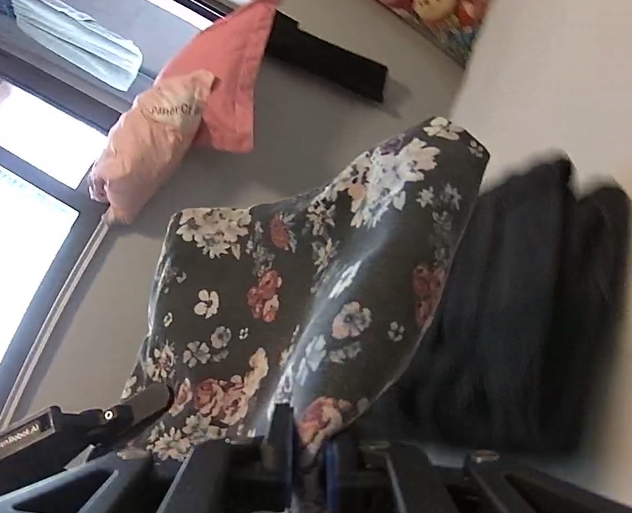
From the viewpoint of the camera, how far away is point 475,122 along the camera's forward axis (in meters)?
0.64

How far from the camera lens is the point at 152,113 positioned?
1.19m

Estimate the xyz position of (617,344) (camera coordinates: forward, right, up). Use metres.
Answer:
(0.280, 0.200, -0.055)

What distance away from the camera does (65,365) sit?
1.10 metres

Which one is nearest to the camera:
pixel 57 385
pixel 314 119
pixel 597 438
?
pixel 597 438

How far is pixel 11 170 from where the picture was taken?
1.22 m

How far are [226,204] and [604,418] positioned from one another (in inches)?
43.36

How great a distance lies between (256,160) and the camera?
1413 mm

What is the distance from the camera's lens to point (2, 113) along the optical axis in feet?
7.58

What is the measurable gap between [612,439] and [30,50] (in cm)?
306.6

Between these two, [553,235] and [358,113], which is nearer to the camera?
[553,235]

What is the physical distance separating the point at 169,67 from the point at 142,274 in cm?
59.1

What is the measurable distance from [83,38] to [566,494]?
258.9 centimetres

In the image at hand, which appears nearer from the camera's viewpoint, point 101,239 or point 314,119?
point 101,239

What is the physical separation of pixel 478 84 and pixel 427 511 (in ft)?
2.42

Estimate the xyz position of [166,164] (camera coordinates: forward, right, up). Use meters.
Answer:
(1.193, -0.375, 0.234)

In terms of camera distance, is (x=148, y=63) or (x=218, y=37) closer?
(x=218, y=37)

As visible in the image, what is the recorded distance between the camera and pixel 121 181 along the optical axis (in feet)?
3.75

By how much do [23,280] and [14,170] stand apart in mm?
319

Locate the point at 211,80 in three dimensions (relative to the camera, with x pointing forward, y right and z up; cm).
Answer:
(120.2, -26.6, 45.7)

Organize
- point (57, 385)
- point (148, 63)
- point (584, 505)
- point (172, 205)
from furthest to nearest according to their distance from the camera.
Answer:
point (148, 63), point (172, 205), point (57, 385), point (584, 505)

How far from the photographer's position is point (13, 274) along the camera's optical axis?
1240 millimetres

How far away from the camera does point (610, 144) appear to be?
0.37m
